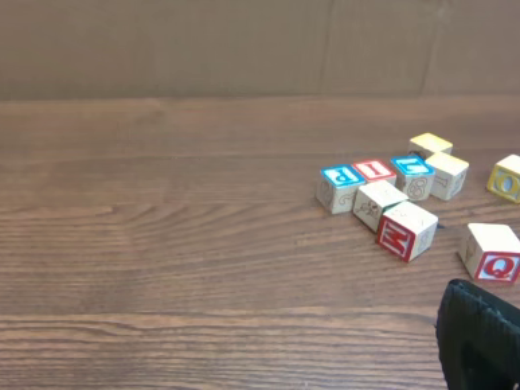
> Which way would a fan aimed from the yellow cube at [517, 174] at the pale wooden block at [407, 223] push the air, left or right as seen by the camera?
left
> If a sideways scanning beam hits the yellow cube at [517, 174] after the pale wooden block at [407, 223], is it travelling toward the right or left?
right
